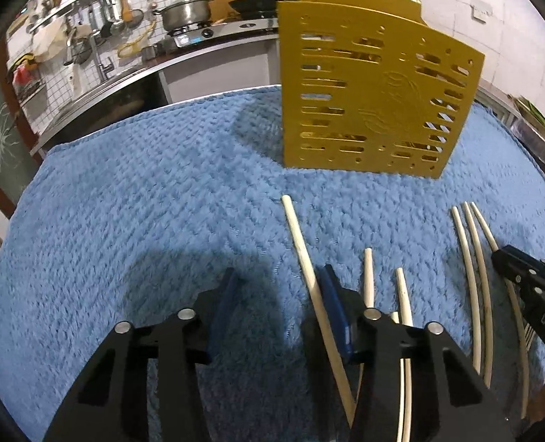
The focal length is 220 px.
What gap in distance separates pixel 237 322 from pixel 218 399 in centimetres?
4.6

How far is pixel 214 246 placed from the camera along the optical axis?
0.455 ft

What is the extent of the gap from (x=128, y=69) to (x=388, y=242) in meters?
1.285

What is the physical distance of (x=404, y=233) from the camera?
134mm

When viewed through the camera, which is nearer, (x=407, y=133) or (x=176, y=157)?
(x=407, y=133)

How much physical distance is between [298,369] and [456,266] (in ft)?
0.416

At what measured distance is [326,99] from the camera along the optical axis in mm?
126

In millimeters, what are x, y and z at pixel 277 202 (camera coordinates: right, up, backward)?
(4, 14, -157)

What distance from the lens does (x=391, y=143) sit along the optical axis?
0.146m

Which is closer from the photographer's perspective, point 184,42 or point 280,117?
point 280,117

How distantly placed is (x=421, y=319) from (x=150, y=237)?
0.623 feet

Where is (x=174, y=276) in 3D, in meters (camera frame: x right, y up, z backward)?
(-0.062, -0.035, -0.127)

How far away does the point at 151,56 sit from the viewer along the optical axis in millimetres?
826

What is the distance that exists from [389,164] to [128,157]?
0.273m

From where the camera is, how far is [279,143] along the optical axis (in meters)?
0.199

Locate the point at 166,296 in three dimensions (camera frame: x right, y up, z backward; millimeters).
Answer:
(-66, -46, -120)

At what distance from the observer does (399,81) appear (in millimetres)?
105

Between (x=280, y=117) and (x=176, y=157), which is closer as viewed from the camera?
(x=176, y=157)

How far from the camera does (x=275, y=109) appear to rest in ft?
0.796

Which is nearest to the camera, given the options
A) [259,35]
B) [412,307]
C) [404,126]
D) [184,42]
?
[412,307]

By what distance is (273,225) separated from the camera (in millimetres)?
146

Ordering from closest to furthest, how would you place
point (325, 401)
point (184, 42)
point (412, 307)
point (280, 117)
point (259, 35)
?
point (325, 401)
point (412, 307)
point (280, 117)
point (184, 42)
point (259, 35)

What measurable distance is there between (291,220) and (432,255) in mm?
102
